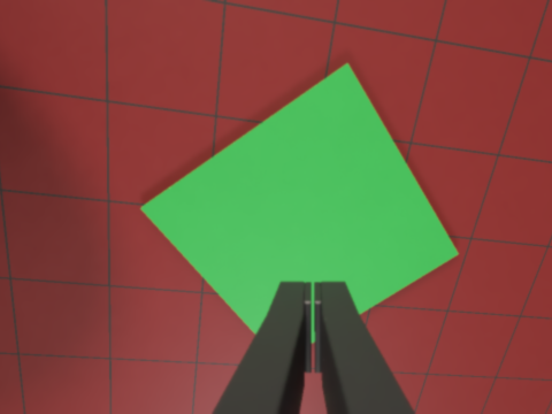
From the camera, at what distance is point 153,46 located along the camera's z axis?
0.152 metres

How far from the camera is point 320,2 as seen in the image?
0.148 meters

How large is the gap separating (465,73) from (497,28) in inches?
0.77

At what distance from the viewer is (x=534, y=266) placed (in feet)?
0.630

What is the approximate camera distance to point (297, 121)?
161 mm

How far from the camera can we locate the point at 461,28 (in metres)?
0.152

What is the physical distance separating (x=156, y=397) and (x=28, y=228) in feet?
0.337

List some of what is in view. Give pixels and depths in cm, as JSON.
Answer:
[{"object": "tile", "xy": [306, 207], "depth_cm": 17.4}]

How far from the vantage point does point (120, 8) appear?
147 mm

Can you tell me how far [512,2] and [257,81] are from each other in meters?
0.101

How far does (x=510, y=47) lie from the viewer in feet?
0.510

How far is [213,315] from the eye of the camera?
19.4 cm

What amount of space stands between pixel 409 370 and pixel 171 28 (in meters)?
0.196

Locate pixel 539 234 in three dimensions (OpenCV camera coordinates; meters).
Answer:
(0.125, 0.013, 0.186)

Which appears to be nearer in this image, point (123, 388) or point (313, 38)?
point (313, 38)

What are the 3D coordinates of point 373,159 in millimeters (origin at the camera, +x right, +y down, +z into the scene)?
(40, -20, 167)

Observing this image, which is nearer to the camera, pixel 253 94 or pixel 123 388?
pixel 253 94
